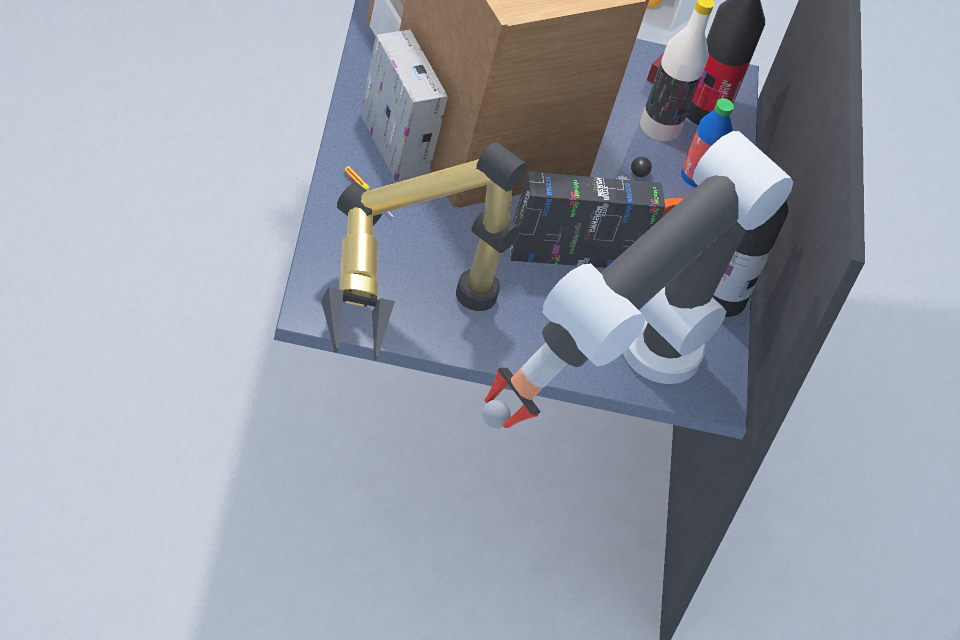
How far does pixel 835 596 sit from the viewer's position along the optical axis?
3801 millimetres

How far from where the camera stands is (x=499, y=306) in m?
3.251

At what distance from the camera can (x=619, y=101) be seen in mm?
3622

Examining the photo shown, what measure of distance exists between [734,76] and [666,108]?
5.34 inches

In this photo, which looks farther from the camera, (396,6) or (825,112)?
(396,6)

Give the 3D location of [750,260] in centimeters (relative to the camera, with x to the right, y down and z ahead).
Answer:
(44.0, -9.7, 322.3)

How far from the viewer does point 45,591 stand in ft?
11.429

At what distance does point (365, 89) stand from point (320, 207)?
247mm

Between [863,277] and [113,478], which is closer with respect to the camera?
[113,478]

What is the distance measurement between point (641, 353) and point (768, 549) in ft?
2.657

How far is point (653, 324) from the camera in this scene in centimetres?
315.6

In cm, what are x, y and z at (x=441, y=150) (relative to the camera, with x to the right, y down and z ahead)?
(-6.5, -28.8, 336.5)

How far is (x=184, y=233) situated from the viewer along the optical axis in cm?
407.0

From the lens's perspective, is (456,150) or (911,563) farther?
(911,563)

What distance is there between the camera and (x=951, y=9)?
5032 mm

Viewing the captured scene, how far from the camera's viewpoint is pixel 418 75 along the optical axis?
10.781ft

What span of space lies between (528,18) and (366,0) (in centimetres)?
66.2
